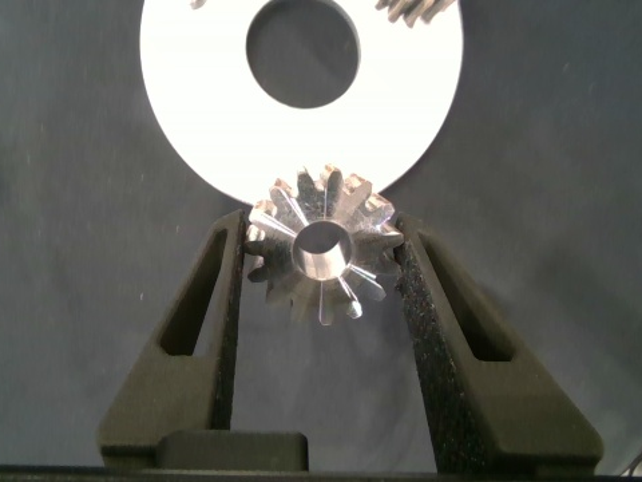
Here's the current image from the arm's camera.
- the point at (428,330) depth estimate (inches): 4
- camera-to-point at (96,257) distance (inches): 7
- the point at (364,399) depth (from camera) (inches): 9
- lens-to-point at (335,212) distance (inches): 4
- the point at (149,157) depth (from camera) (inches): 7
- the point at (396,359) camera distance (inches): 9
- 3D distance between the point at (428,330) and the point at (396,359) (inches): 5
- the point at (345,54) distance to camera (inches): 8
